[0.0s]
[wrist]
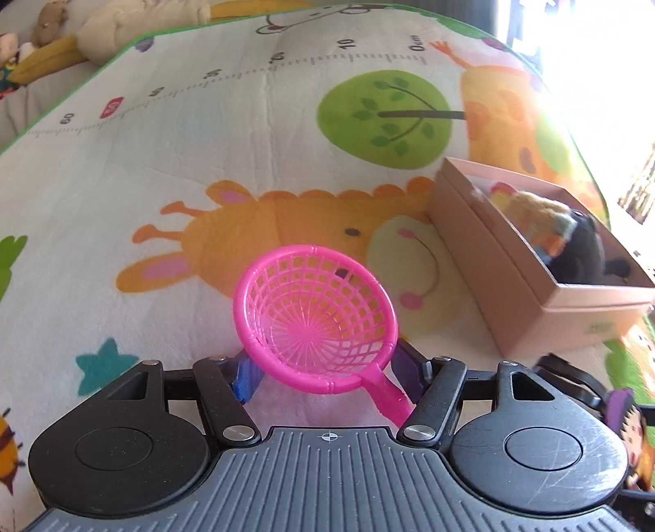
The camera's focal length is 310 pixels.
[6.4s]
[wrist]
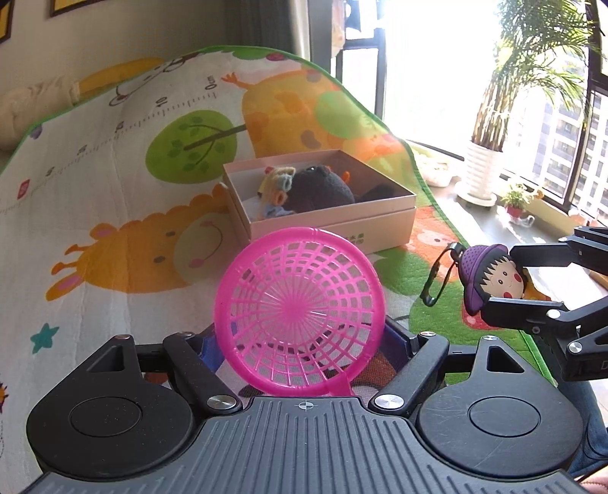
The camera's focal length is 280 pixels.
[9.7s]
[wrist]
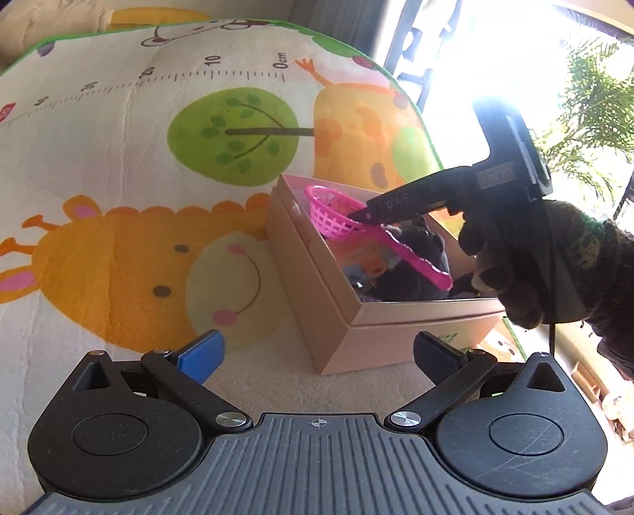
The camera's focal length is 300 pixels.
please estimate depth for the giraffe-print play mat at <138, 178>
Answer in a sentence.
The z-distance from the camera to the giraffe-print play mat at <138, 178> is 29.6 cm.
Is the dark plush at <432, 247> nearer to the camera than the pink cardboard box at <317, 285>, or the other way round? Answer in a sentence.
Of the dark plush at <432, 247> and the pink cardboard box at <317, 285>, the one nearer the lens is the pink cardboard box.
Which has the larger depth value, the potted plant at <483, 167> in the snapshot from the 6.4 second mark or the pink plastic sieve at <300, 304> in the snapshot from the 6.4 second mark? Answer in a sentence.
As for the potted plant at <483, 167> in the snapshot from the 6.4 second mark and the pink plastic sieve at <300, 304> in the snapshot from the 6.4 second mark, the farther away is the potted plant.
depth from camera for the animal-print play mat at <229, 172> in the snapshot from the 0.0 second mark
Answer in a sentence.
The animal-print play mat at <229, 172> in the snapshot from the 0.0 second mark has a depth from the camera of 33.3 cm.
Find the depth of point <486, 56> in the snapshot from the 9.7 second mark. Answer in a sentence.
Measured from the camera, point <486, 56> in the snapshot from the 9.7 second mark is 152.1 cm away.
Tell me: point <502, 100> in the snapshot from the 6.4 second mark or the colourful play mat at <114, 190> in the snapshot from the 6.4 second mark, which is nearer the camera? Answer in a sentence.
Comparing point <502, 100> in the snapshot from the 6.4 second mark and the colourful play mat at <114, 190> in the snapshot from the 6.4 second mark, the smaller distance from the camera belongs to the colourful play mat at <114, 190> in the snapshot from the 6.4 second mark.
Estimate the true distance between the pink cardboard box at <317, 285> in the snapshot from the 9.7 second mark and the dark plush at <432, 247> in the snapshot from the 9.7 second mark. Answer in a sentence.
The distance of the pink cardboard box at <317, 285> in the snapshot from the 9.7 second mark from the dark plush at <432, 247> in the snapshot from the 9.7 second mark is about 10.8 cm.
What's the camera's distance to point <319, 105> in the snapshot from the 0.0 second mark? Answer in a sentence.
Along the camera's viewing axis, point <319, 105> in the snapshot from the 0.0 second mark is 33.0 cm out.
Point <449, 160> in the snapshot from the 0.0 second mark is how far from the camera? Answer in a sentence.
The range from the camera to point <449, 160> in the snapshot from the 0.0 second mark is 28.4 cm.
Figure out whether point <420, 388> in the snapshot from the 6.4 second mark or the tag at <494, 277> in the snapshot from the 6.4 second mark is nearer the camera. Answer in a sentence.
Of the tag at <494, 277> in the snapshot from the 6.4 second mark and point <420, 388> in the snapshot from the 6.4 second mark, nearest the camera position is point <420, 388> in the snapshot from the 6.4 second mark.
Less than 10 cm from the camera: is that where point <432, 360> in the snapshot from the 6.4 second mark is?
Yep.
